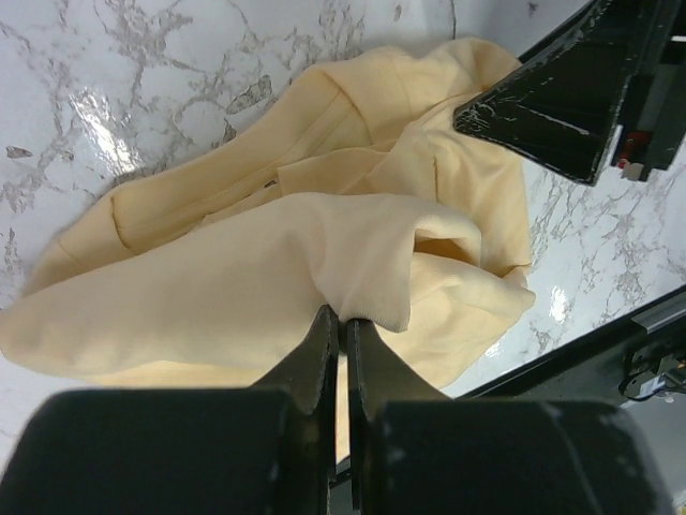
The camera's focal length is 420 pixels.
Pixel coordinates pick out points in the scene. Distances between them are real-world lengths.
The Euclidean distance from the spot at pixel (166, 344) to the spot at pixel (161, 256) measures 0.039 meters.
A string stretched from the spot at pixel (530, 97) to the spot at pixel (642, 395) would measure 0.467 meters.
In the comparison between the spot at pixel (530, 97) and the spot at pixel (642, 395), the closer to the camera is the spot at pixel (530, 97).
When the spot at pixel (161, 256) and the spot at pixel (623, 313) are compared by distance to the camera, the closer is the spot at pixel (161, 256).
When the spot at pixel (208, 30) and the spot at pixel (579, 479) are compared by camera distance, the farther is the spot at pixel (208, 30).
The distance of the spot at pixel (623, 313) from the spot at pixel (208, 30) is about 0.440 meters.
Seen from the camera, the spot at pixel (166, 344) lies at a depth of 0.182 meters.
